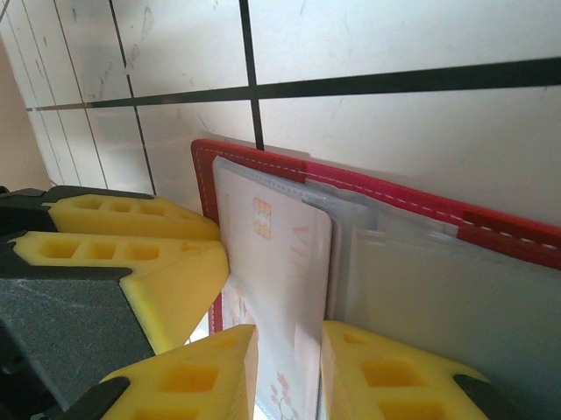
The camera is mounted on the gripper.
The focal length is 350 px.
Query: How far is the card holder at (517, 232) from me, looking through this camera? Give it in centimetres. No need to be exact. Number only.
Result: 6
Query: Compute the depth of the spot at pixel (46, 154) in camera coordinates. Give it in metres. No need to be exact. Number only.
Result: 0.46
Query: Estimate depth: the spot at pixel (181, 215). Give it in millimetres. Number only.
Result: 138
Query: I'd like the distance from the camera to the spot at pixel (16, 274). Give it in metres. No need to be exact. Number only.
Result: 0.09
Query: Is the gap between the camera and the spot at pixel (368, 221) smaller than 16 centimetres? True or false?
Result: True
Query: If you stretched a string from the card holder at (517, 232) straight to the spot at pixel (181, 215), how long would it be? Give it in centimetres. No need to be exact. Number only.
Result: 11
